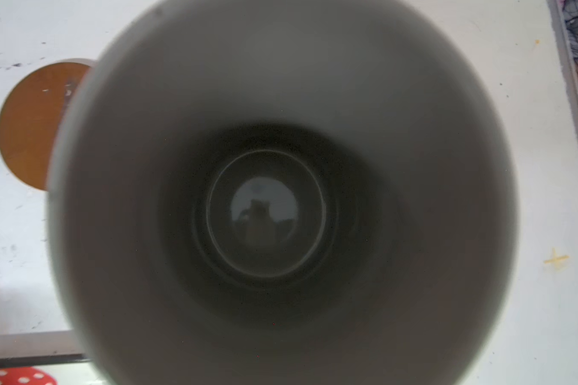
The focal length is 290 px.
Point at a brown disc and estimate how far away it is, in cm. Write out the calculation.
Position in the image: (34, 107)
Opposite edges: (14, 174), (54, 63)
Span in the image = sqrt((54 - 14)^2 + (174 - 63)^2) = 118 px
Actual span ≈ 9.7 cm
Depth = focal length * actual span / span in the image = 290 * 9.7 / 118 = 23.8 cm
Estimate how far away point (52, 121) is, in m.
0.248
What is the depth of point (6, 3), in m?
0.276
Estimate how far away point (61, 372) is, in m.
0.221
